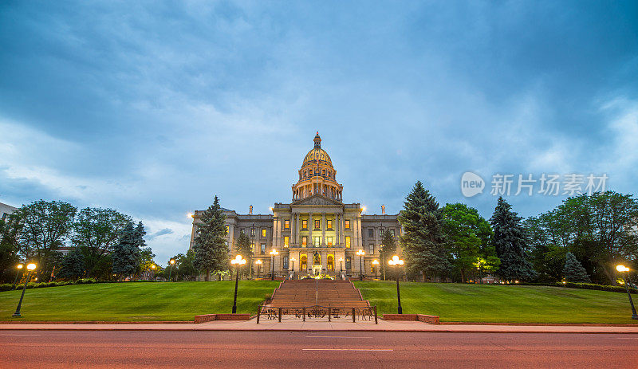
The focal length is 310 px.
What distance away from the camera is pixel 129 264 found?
5050cm

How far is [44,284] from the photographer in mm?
39656

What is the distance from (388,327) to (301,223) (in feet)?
171

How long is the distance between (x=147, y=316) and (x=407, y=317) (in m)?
17.2

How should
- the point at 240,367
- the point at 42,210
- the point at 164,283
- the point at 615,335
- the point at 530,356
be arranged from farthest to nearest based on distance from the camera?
the point at 42,210, the point at 164,283, the point at 615,335, the point at 530,356, the point at 240,367

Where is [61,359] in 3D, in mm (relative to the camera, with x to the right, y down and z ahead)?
(-6854, 4675, 8320)

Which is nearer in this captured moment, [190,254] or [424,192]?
[424,192]

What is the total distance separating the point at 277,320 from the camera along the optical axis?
19.9m

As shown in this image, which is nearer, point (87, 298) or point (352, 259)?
point (87, 298)

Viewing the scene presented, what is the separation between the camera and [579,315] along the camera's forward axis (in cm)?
2309

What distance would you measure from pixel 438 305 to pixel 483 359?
20.5 metres

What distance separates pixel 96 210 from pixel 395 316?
59828mm

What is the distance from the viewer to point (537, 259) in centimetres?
5066

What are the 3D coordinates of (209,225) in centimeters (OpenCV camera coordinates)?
(-1661, 616, 4728)

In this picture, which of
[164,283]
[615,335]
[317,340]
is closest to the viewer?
[317,340]

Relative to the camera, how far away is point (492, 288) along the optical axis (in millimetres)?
35938

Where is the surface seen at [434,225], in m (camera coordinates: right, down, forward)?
(15.87, 5.60, 43.00)

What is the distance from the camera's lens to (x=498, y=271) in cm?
4559

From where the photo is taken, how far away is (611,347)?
1055cm

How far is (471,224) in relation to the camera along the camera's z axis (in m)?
46.1

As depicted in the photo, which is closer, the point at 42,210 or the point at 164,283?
the point at 164,283

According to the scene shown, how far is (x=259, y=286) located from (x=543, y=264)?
45.0m

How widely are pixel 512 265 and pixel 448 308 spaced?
24.3 m
